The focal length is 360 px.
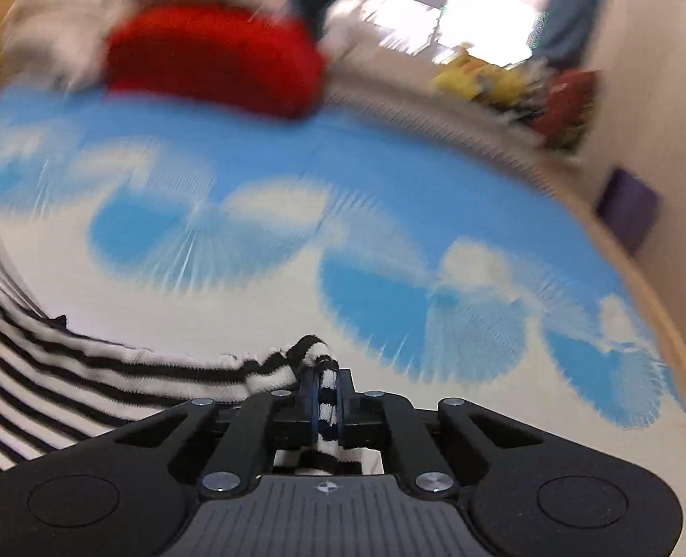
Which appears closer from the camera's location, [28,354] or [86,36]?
[28,354]

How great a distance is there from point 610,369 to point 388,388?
366 millimetres

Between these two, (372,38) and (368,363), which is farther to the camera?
(372,38)

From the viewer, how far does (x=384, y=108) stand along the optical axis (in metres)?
1.228

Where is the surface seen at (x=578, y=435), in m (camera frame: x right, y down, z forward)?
(0.260, 0.167, 0.306)

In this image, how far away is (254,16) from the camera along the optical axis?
0.765 metres

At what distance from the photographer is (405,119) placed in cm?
123.1

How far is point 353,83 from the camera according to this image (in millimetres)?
1184

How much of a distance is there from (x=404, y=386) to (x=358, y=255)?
200 mm

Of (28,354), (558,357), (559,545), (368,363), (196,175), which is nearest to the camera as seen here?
(559,545)

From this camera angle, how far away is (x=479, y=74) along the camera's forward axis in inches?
46.47

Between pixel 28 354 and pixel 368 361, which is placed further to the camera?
pixel 368 361

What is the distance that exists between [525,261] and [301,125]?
2.076 ft

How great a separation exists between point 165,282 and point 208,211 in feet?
0.512

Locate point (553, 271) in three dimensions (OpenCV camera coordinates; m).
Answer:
(0.389, -0.016, 0.589)

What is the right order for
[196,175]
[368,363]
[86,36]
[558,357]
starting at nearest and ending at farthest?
1. [368,363]
2. [558,357]
3. [196,175]
4. [86,36]

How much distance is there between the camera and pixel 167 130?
67.7 cm

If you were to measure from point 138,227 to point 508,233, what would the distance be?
25.02 inches

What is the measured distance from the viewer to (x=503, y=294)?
482mm

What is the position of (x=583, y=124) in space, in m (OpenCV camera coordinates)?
(0.947, -0.609, 1.091)

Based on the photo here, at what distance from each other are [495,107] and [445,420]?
58.36 inches

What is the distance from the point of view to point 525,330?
0.427 m

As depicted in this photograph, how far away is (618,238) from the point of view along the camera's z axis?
3.304 ft
